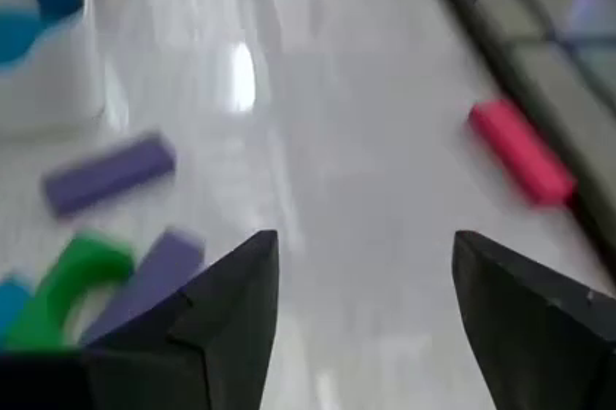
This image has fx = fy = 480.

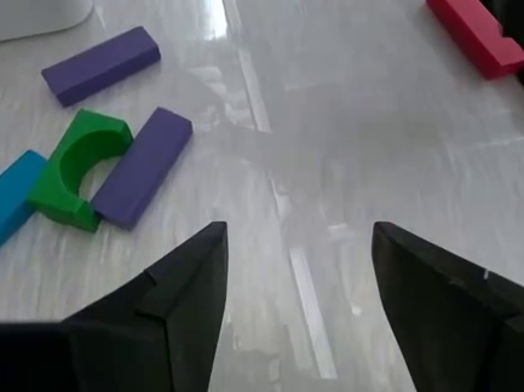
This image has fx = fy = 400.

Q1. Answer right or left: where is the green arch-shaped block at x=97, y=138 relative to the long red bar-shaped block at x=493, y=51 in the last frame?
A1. left

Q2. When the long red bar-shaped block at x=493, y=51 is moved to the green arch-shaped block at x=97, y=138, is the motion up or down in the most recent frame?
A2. down

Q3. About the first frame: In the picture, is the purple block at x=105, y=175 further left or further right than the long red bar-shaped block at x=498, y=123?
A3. left

